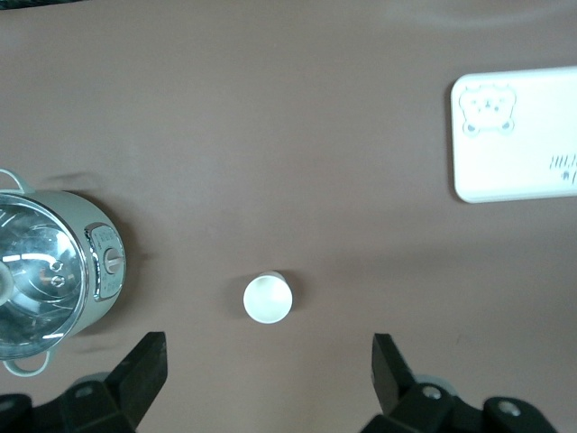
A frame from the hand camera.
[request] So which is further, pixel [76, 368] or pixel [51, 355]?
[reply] pixel [76, 368]
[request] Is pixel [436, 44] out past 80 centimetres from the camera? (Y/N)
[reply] N
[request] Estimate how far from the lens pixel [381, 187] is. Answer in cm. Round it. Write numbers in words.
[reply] sixty-three centimetres
